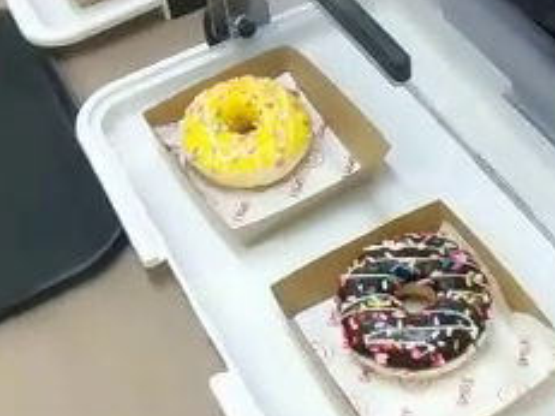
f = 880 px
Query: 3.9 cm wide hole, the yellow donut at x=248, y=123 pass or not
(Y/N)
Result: N
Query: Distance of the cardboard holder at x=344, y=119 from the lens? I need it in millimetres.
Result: I'd say 620 mm.
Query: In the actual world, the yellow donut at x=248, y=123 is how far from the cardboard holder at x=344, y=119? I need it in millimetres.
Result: Roughly 71 mm in a straight line.
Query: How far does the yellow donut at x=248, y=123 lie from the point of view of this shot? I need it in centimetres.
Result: The depth is 63.7 cm.
